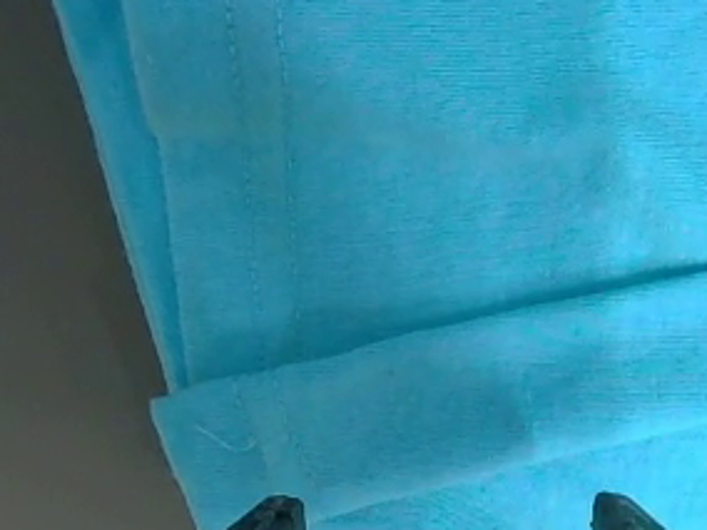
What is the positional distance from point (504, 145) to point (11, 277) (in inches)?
3.14

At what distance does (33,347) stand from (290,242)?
1.83 inches

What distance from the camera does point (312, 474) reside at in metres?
0.162

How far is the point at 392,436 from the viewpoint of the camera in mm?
163

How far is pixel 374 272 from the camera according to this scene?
156 millimetres

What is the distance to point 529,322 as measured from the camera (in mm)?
160

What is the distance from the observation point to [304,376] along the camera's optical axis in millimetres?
158

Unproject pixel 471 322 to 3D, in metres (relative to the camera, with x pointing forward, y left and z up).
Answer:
(0.160, -0.020, -0.010)

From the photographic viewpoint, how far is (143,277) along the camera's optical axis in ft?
0.506

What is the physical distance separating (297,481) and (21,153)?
6.7cm

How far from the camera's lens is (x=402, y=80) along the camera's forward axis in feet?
0.481

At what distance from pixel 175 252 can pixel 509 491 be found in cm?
7.3

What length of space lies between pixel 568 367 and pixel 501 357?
12mm

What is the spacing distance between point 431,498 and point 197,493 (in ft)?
0.137

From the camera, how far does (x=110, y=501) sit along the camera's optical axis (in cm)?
17.3

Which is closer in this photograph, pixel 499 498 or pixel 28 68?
pixel 28 68

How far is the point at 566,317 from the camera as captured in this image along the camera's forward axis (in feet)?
0.523

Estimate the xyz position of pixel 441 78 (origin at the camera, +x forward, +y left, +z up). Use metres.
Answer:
(0.147, -0.013, 0.027)

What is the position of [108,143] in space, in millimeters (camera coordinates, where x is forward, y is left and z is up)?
(147, 35, 17)

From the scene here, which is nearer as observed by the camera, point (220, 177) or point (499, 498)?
point (220, 177)
